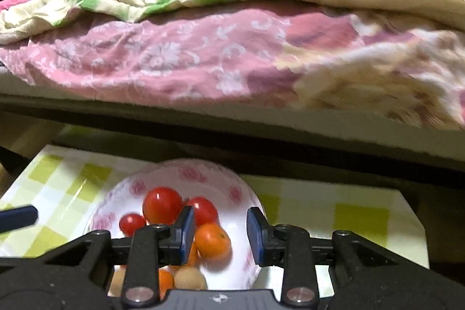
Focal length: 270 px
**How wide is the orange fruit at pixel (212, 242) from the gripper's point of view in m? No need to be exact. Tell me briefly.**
Looks like 0.03 m.

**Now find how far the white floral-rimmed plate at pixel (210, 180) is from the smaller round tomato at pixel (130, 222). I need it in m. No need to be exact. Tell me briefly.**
Just about 0.09 m.

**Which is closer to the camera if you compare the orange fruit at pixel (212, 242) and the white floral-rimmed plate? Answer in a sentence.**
The orange fruit is closer to the camera.

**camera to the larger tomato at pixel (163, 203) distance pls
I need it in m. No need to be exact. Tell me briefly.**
Roughly 0.25 m.

